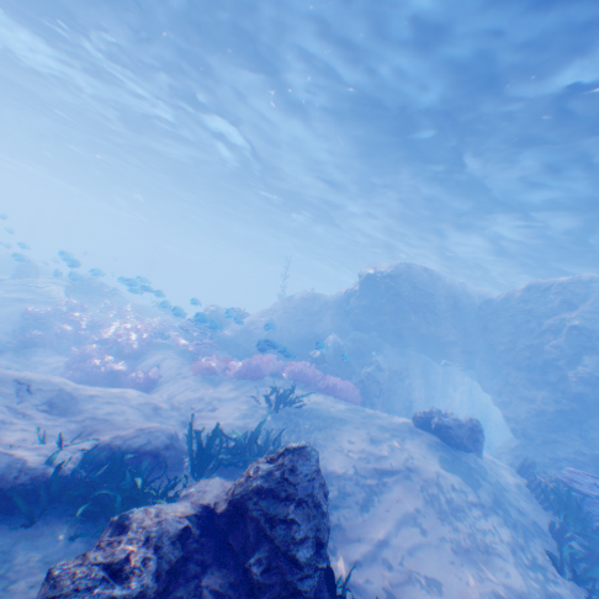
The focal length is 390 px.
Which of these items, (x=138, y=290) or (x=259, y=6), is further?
(x=138, y=290)

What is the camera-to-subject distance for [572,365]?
47.1 feet

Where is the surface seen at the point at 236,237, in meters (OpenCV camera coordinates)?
(-7.17, -7.04, 46.63)

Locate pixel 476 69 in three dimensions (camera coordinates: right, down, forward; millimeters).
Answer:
(5258, -6748, 11732)

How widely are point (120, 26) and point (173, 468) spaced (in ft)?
55.5

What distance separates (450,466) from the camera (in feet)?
30.1

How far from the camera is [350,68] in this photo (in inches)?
538

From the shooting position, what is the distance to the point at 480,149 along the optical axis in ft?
49.7

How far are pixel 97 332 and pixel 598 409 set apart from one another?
22360 mm

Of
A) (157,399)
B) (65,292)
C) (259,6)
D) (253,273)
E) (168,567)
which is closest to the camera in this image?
(168,567)

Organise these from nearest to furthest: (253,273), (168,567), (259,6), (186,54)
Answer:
1. (168,567)
2. (259,6)
3. (186,54)
4. (253,273)

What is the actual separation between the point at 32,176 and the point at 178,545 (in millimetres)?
63320

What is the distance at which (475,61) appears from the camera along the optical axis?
11.5 m

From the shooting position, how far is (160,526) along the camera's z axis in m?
3.83

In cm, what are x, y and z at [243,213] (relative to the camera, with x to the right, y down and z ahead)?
(-485, -748, 3585)

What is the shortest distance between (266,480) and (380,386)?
12750 millimetres

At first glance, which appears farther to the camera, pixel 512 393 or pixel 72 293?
pixel 72 293

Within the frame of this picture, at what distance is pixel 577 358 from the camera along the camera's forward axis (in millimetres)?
14294

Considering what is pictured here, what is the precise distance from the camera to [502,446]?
16.5 m

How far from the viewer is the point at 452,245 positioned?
25.4 metres

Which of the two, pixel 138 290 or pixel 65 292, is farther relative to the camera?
pixel 65 292

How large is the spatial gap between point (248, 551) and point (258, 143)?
20.6m

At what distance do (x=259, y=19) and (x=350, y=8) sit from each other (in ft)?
10.8
